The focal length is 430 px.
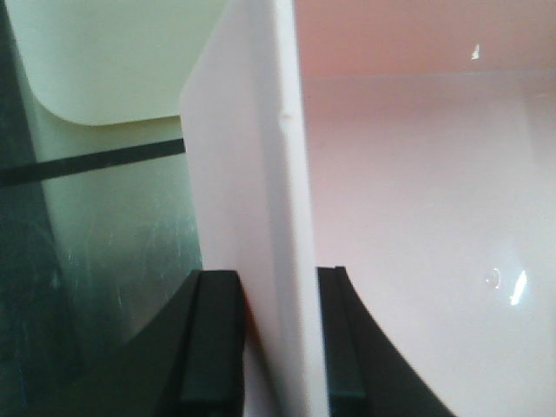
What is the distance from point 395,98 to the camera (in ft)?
0.734

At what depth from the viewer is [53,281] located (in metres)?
0.268

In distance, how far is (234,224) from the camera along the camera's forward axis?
11.5cm

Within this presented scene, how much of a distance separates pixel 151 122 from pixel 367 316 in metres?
0.261

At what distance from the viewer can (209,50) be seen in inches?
4.86

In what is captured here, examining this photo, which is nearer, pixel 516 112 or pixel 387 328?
pixel 387 328

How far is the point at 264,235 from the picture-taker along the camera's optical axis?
0.293 feet

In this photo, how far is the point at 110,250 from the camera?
0.928 feet

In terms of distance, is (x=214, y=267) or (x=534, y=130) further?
(x=534, y=130)

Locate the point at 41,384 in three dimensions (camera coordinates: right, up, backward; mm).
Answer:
(-135, -115, -255)

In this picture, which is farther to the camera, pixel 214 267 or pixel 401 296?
pixel 401 296

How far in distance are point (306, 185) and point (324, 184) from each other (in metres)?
0.132

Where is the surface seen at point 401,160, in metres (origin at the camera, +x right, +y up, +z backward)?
(0.068, 0.015, -0.220)

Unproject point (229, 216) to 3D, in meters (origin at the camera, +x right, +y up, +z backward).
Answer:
(-0.011, -0.008, -0.121)

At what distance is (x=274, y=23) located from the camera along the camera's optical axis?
2.96 inches

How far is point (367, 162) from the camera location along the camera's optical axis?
21.5cm

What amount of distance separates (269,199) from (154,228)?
0.734ft

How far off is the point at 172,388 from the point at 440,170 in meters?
0.197

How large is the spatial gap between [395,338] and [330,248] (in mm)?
52

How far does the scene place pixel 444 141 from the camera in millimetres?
229

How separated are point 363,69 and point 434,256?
4.03 inches

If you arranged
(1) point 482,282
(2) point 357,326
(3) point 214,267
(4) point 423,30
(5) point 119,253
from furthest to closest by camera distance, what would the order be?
(5) point 119,253, (1) point 482,282, (4) point 423,30, (3) point 214,267, (2) point 357,326

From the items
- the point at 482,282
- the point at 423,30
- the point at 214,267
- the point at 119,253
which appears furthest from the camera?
the point at 119,253
